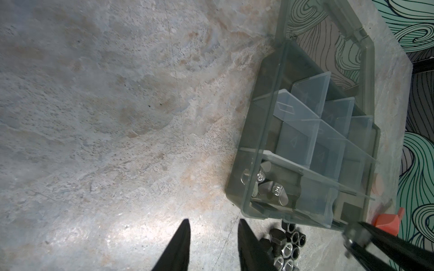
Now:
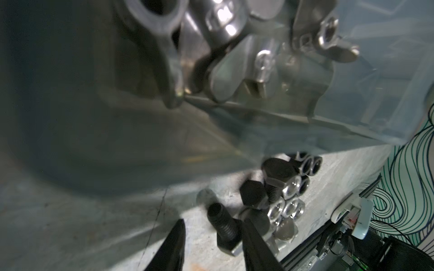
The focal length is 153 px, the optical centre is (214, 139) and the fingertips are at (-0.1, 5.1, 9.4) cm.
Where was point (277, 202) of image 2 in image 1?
[278, 257]
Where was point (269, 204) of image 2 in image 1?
[274, 257]
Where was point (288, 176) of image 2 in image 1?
[283, 238]
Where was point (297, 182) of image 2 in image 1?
[290, 247]
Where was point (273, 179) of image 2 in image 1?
[275, 238]
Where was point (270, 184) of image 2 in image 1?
[274, 242]
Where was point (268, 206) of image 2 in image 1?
[273, 258]
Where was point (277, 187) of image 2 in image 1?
[277, 244]
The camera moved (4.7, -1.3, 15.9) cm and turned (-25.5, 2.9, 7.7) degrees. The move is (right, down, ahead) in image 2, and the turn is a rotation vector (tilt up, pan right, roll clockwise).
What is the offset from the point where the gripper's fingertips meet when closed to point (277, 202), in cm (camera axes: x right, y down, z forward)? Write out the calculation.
Match in image 1: (278, 257)
Lens distortion: small, but non-square pixels can throw off triangulation
Depth ≈ 13.6 cm
Right of the camera ≈ 5.7 cm
Down from the camera ≈ 5.2 cm
From the fingertips = (right, down, depth) − fingertips = (5.7, 5.2, 13.6) − (-0.1, 5.1, 9.4) = (5.8, 0.1, 4.2) cm
Between the fingers? no
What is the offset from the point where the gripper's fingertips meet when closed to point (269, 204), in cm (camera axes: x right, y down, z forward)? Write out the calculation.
Match in image 1: (274, 257)
Lens distortion: small, but non-square pixels can throw off triangulation
Depth ≈ 13.4 cm
Right of the camera ≈ 4.9 cm
Down from the camera ≈ 5.4 cm
From the fingertips = (right, down, depth) − fingertips = (4.9, 5.4, 13.4) − (-0.1, 5.1, 9.4) = (5.0, 0.3, 4.0) cm
Between the fingers? no
